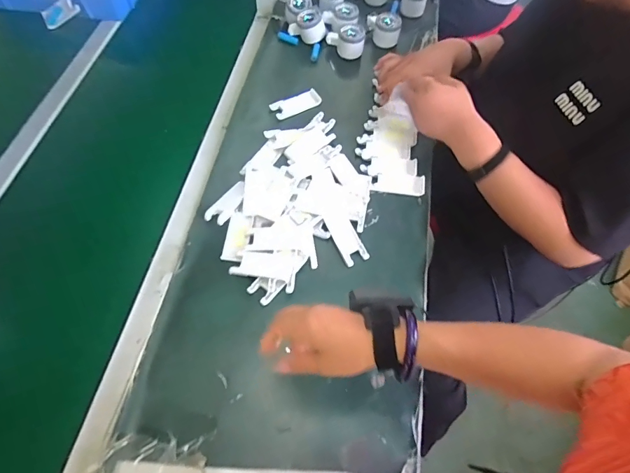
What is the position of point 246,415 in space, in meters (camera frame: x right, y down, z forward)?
(-0.094, 0.245, 0.538)

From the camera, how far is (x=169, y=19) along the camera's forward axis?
3.483 feet

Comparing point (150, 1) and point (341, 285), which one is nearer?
point (341, 285)

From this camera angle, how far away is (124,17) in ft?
3.08

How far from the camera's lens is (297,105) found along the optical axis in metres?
0.81

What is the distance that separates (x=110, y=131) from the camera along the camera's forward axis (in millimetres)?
822

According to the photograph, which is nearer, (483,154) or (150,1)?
(483,154)

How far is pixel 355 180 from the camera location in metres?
0.72

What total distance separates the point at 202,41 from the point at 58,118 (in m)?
0.51

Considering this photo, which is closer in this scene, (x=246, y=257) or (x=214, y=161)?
(x=246, y=257)

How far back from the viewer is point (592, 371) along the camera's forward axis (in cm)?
33.1

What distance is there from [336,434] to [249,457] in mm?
117

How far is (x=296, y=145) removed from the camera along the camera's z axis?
0.76 meters

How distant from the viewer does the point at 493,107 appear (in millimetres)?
746

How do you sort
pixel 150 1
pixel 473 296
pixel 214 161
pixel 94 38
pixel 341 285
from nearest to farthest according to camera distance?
pixel 341 285 → pixel 214 161 → pixel 473 296 → pixel 94 38 → pixel 150 1

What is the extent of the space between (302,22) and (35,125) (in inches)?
23.75

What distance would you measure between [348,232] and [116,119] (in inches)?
22.10

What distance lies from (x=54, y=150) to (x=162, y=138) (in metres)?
0.20

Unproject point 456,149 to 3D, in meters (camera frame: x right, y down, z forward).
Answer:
(0.249, -0.153, 0.689)

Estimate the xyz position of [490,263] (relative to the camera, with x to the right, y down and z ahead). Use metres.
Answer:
(0.350, 0.054, 0.784)

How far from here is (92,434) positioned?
508 millimetres

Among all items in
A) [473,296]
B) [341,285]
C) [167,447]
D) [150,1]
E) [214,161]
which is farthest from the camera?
[150,1]

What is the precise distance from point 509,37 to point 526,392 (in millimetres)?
804
